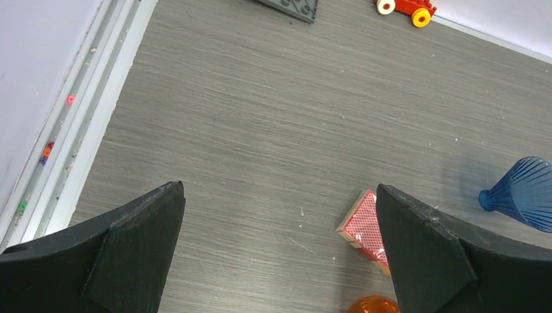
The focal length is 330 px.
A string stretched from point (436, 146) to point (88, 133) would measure 0.462 m.
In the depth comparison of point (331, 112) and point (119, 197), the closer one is point (119, 197).
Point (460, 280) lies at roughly 0.078 m from the camera.
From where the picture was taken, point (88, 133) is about 0.381 m away.
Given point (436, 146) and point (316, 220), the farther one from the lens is point (436, 146).
